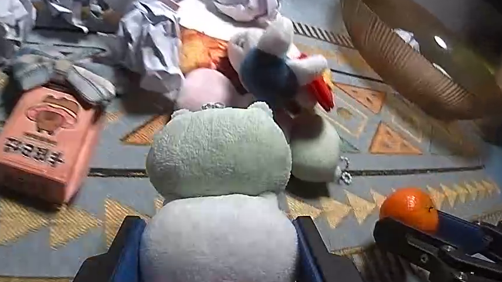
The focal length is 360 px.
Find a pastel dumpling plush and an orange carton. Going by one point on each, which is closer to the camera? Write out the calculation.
Pastel dumpling plush: pixel (217, 151), depth ≈ 12.7 cm
Orange carton: pixel (41, 154), depth ≈ 15.4 cm
Comparison: 12.7 < 15.4
Closer: pastel dumpling plush
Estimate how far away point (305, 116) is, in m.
0.227
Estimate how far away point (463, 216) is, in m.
0.276
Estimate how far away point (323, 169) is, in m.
0.215
